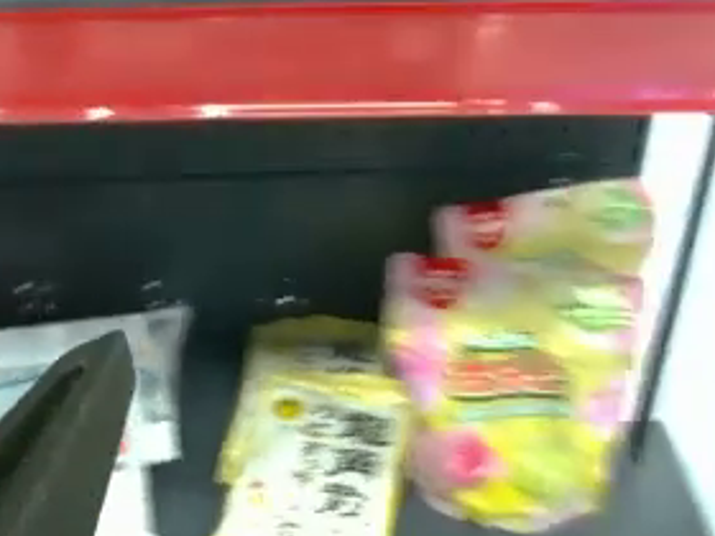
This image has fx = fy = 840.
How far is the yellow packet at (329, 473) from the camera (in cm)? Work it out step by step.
True span ≈ 12.5 cm
Edge pixels: (244, 460), (400, 484)
Apparent span = sqrt((400 - 244)^2 + (484 - 460)^2) = 158 px
Distance from the camera = focal length * true span / apparent span = 840 * 12.5 / 158 = 66.5 cm
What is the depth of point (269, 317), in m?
0.815
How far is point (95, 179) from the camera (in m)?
0.703
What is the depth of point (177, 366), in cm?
77.5
